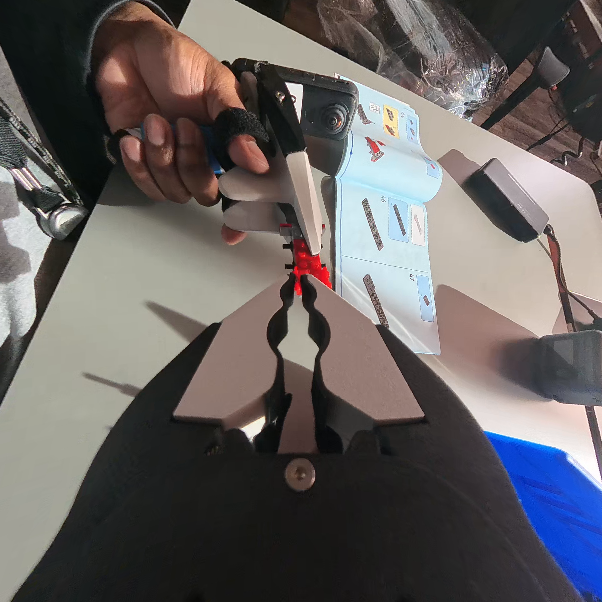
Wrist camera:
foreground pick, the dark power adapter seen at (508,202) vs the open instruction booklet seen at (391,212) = The open instruction booklet.
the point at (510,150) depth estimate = 44.7 centimeters.
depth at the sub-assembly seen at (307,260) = 16.4 centimeters.
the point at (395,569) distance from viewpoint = 4.0 centimeters.
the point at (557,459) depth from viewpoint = 16.1 centimeters.
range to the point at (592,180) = 249.0 centimeters.
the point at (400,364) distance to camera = 8.1 centimeters.
